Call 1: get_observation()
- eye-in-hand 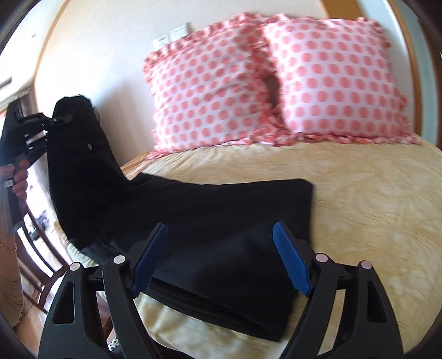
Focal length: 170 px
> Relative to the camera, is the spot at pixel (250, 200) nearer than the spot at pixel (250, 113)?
yes
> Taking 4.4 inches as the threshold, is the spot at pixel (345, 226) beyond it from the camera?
yes
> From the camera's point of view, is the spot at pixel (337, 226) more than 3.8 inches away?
yes
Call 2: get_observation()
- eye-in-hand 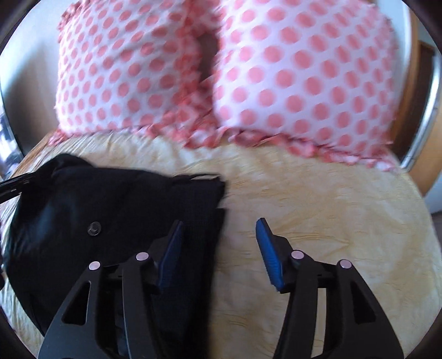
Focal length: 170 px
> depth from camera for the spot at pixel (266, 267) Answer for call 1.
5.4 inches
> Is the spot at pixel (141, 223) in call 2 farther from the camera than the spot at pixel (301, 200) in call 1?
no
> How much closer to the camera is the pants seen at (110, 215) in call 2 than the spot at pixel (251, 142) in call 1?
12.3 inches
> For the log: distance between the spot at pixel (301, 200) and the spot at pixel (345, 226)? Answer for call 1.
2.8 inches
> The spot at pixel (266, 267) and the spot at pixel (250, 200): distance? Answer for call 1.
4.4 inches
